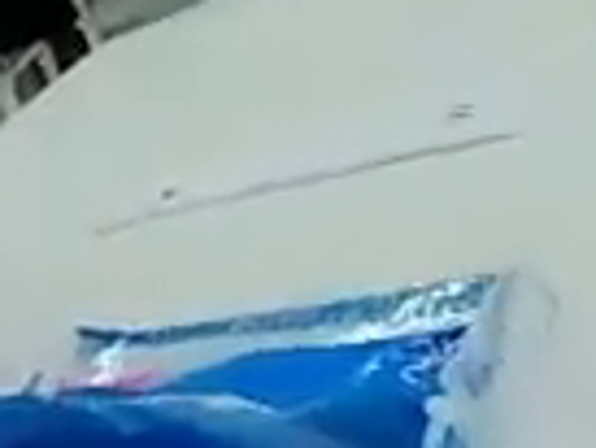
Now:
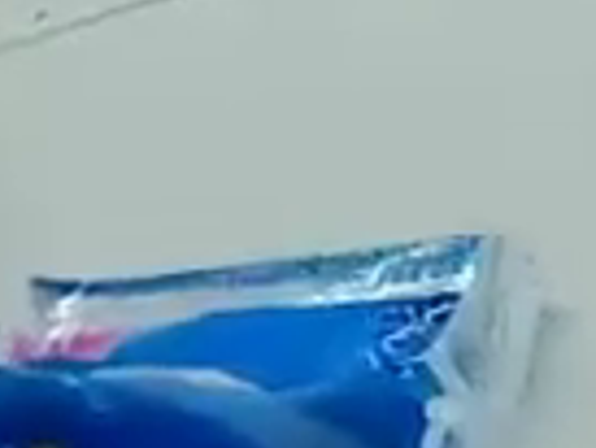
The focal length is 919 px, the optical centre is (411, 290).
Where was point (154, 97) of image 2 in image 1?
[302, 278]
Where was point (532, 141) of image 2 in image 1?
out of view
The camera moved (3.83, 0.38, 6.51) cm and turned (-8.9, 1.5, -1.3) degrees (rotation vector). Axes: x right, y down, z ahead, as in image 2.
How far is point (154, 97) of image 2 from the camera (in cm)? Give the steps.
Same point in image 1: (302, 278)
Lens distortion: too large to triangulate
Estimated depth ~ 32.5 cm
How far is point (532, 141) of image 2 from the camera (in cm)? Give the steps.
Same point in image 1: out of view, so can't triangulate
Estimated depth ~ 21.9 cm
